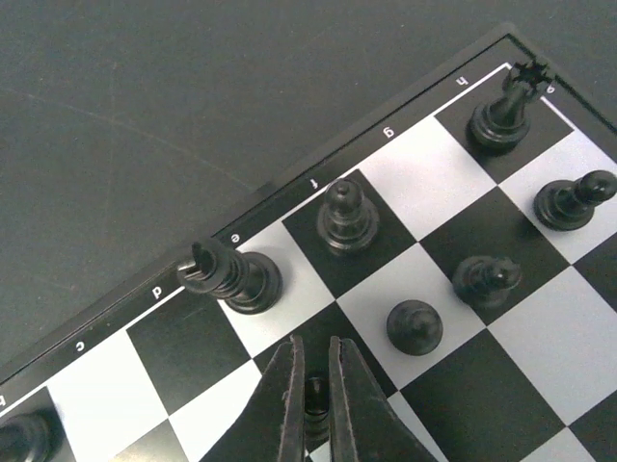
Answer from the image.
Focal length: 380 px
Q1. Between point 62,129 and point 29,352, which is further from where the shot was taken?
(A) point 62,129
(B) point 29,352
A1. (A)

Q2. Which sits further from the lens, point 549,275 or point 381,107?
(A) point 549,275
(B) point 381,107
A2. (B)

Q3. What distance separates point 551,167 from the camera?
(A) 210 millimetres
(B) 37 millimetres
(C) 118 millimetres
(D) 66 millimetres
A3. (C)

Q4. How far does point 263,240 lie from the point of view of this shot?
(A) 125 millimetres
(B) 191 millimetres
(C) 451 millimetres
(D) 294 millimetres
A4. (A)

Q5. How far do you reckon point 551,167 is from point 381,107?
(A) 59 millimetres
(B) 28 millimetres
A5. (A)

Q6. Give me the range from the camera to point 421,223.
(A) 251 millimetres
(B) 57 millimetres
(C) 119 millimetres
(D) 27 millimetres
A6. (C)

